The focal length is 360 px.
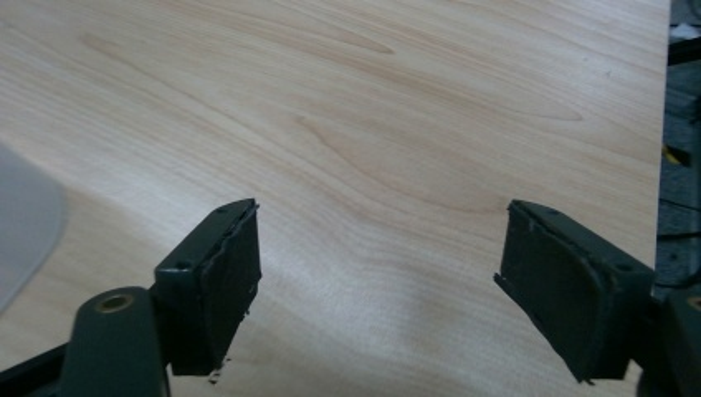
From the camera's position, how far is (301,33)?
18.7 centimetres

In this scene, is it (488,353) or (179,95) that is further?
(179,95)

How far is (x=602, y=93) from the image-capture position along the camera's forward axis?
0.184 m

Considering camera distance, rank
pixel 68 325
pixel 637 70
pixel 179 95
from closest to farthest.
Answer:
pixel 68 325, pixel 179 95, pixel 637 70

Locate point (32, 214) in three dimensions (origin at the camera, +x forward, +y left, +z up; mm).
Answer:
(139, 124, -6)

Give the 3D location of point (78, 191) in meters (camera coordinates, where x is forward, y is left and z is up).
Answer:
(0.144, 0.110, 0.003)

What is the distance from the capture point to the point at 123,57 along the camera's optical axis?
17.4 centimetres

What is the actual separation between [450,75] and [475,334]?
0.124 m

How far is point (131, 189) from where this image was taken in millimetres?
146

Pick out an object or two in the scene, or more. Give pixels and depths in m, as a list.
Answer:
- box (25, 230): 0.136 m

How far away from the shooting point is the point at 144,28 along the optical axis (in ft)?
0.597

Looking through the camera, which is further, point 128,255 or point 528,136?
point 528,136

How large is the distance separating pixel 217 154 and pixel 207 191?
0.69 inches

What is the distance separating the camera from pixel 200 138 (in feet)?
0.519

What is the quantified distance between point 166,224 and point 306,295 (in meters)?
0.063

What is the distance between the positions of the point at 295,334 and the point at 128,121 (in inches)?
4.69

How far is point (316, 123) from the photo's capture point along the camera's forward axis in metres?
0.166

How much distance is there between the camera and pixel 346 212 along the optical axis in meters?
0.149
